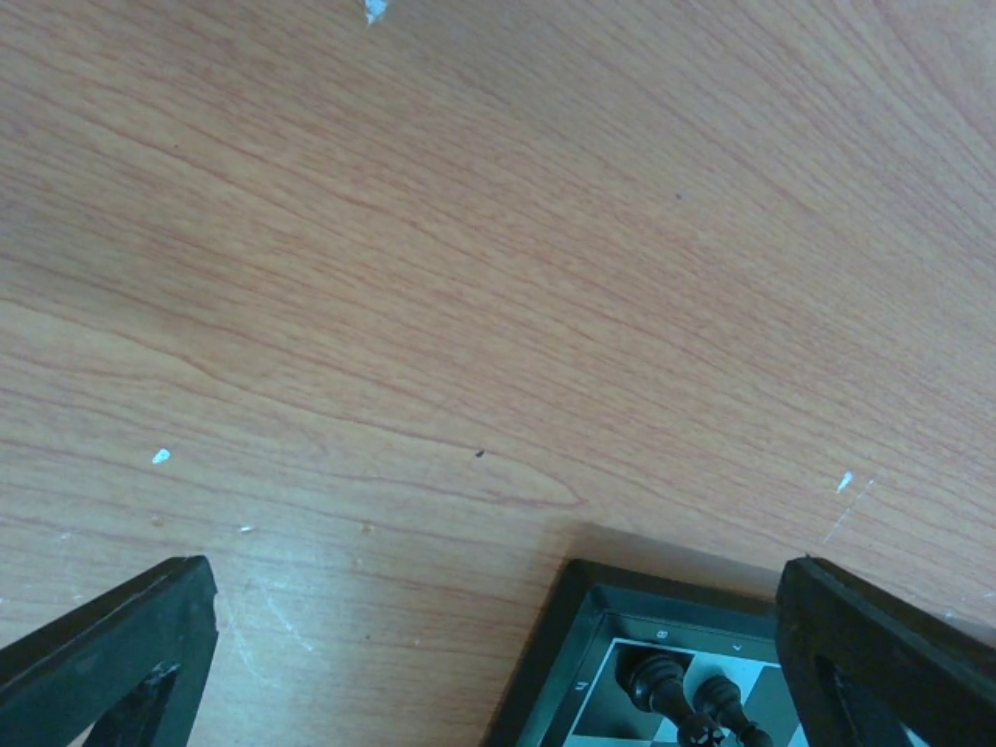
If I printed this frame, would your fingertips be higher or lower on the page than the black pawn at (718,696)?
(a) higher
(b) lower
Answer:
a
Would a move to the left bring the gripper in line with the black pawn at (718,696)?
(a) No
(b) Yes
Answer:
a
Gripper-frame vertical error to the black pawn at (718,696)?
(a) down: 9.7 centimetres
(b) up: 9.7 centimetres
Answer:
a
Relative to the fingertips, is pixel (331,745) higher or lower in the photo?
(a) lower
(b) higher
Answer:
a
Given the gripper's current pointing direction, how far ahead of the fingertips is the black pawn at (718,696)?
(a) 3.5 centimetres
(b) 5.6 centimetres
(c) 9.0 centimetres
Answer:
b
